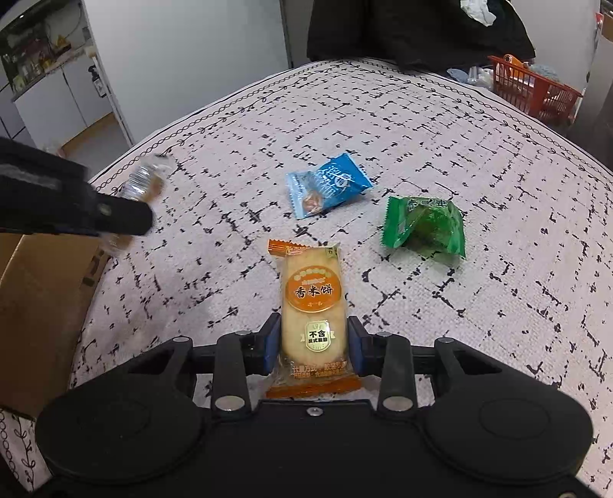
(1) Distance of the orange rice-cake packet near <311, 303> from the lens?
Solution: 12.9 cm
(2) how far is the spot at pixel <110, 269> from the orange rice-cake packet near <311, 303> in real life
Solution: 21.3 cm
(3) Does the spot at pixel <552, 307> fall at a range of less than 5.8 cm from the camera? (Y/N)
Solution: N
